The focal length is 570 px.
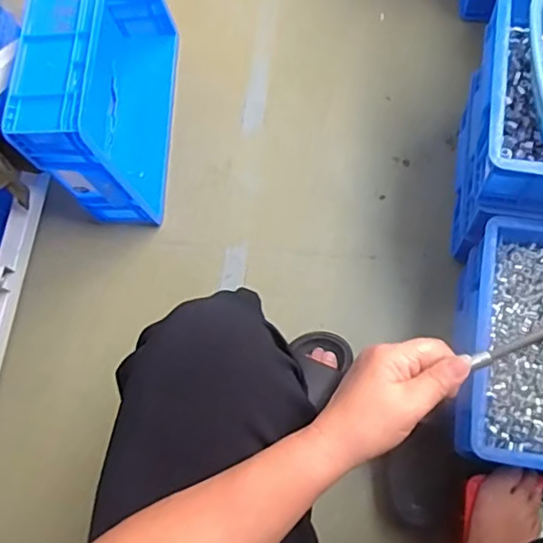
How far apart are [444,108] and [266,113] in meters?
0.328

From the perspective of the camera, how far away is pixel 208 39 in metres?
1.114

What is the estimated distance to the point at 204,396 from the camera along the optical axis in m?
0.432

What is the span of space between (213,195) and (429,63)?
474 millimetres

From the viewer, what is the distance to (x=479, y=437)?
640 millimetres

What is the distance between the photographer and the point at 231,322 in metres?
0.458

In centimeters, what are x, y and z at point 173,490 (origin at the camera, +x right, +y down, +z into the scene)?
(-7.0, 15.8, 41.6)

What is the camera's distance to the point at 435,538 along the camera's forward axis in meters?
0.745

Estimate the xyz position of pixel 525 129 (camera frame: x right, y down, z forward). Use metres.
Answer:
(0.334, -0.187, 0.720)

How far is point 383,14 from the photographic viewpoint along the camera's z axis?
110.0 centimetres

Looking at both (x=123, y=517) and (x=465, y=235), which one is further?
(x=465, y=235)

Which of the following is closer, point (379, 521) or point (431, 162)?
point (379, 521)

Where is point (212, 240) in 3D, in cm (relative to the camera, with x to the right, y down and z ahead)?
(-10.1, -5.4, 100.0)

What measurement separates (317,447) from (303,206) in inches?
25.52

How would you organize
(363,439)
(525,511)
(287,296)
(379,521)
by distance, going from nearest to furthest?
(363,439) → (525,511) → (379,521) → (287,296)

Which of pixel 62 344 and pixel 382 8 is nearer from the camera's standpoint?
pixel 62 344

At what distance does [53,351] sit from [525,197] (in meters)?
0.744

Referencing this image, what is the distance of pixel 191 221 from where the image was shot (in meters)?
1.002

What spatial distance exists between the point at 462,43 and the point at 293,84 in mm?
332

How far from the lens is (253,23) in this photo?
1.133m

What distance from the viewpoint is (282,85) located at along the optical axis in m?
1.067

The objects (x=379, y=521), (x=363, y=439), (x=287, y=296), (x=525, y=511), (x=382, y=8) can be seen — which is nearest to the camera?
(x=363, y=439)

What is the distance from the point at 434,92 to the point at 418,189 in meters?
0.194
